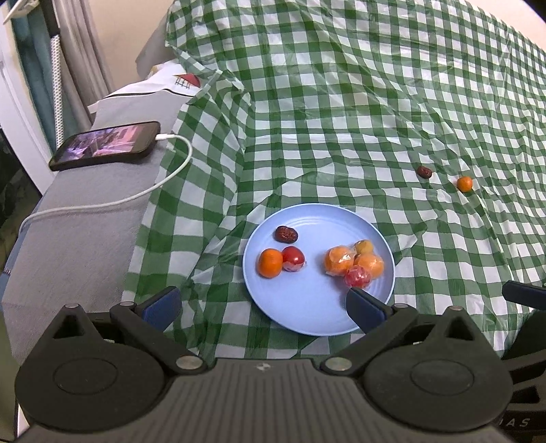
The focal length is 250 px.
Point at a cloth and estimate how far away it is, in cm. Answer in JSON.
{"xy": [325, 102], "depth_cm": 53.9}
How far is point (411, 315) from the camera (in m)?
0.084
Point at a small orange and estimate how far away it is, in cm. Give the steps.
Pixel: (270, 262)
Endpoints: (268, 277), (271, 248)
Size in the image = √((271 − 268)² + (277 − 248)²) = 29 px
True size ≈ 3.6 cm
Distance from the camera = focal length × true size ÷ size in the image = 250 × 3.6 ÷ 29 = 31.0 cm
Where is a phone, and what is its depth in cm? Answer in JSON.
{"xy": [128, 142], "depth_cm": 26.7}
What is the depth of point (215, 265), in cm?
33.8
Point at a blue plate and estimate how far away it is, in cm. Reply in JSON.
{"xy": [306, 300], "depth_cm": 30.1}
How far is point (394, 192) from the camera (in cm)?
41.7
